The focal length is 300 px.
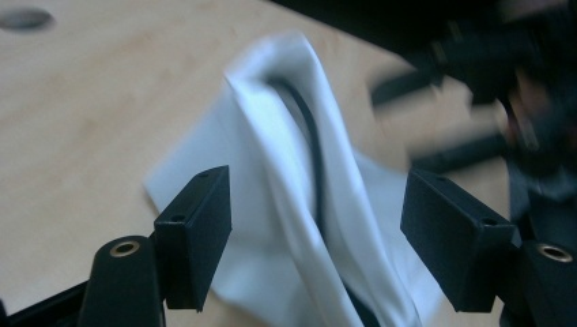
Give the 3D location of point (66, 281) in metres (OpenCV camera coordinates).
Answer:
(-0.127, 0.068, 0.167)

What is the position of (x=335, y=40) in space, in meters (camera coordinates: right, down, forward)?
(0.066, -0.168, 0.401)

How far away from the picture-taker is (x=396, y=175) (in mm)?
261

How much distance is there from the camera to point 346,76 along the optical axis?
35.0cm

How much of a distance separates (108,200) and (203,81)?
0.498ft

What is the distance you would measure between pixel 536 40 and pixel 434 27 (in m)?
0.30

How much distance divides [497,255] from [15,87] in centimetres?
34.6

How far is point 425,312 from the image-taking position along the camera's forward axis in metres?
0.19

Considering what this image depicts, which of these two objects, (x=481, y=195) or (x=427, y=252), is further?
(x=481, y=195)

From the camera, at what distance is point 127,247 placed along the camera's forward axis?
0.215 feet

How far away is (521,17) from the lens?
0.17 meters

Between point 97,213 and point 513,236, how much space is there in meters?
0.22

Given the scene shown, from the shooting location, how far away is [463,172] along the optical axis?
0.458ft

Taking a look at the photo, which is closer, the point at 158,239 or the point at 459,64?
the point at 158,239

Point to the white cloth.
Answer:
(300, 198)

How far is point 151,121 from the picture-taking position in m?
0.25

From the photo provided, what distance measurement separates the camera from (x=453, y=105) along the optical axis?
35.1 centimetres

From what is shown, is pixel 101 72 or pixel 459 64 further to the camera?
pixel 101 72
